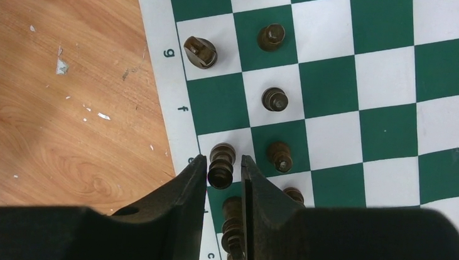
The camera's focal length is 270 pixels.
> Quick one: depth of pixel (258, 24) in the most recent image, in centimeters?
Approximately 17.1 centimeters
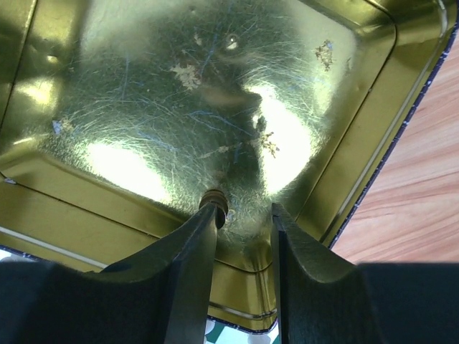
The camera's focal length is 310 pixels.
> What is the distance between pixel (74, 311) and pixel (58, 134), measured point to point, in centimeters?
Approximately 15.8 centimeters
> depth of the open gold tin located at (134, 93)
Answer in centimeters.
Approximately 16.8 centimeters
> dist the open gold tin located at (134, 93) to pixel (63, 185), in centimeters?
Approximately 6.4 centimeters
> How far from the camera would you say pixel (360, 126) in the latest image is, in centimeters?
Approximately 15.7 centimeters
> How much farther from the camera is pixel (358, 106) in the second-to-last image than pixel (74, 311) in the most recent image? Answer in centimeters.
14.0 centimeters
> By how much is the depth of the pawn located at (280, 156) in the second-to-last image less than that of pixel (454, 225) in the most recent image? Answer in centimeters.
2.9 centimeters
